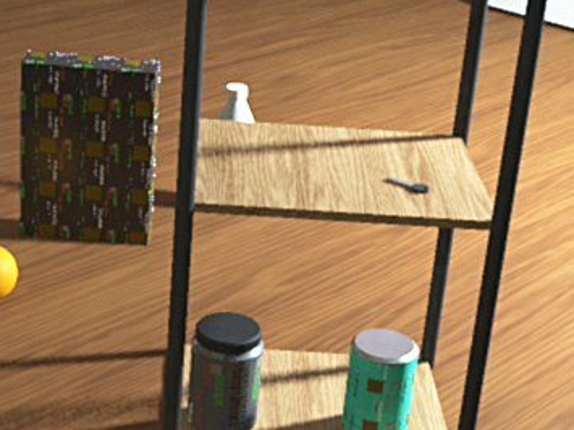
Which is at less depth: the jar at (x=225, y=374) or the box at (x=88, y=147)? the jar
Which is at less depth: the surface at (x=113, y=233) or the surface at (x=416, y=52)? the surface at (x=113, y=233)
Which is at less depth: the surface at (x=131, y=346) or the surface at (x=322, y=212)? the surface at (x=322, y=212)
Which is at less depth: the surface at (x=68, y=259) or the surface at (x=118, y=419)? the surface at (x=118, y=419)
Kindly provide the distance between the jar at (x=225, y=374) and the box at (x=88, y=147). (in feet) 1.8 feet
